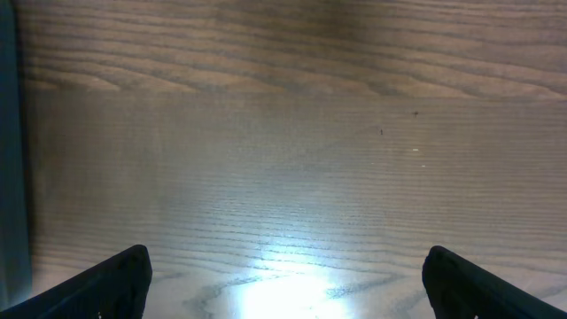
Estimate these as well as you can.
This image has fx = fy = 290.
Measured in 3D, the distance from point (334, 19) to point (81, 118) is 26.1 cm.
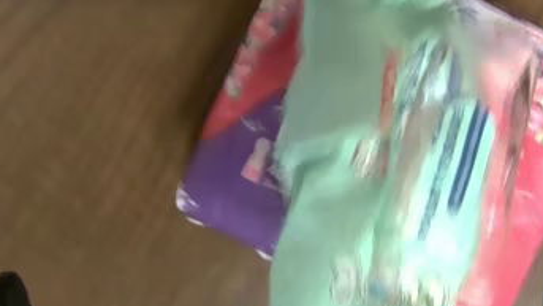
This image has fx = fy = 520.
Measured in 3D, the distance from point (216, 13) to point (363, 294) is 14.8 cm.
